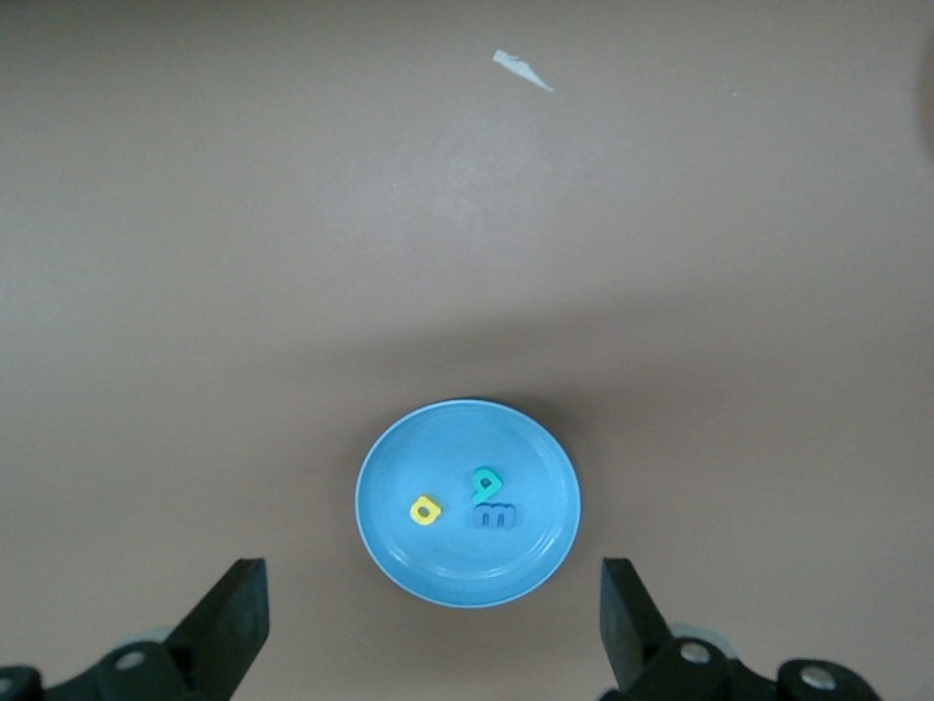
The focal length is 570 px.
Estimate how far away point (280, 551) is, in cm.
53.2
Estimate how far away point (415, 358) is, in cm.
49.5
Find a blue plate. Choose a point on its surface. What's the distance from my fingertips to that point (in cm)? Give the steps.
Where the fingertips would meet: pixel (435, 570), depth ≈ 16.4 cm
Blue plate: pixel (469, 544), depth ≈ 51.9 cm
Ahead = object depth - fingertip depth = 51.9 - 16.4 = 35.5 cm
Right of the fingertips ≈ 0.8 cm
Down from the fingertips ≈ 10.9 cm
Distance = √(ahead² + right² + down²) = √(35.5² + 0.8² + 10.9²) = 37.1 cm
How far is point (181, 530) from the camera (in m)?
0.530
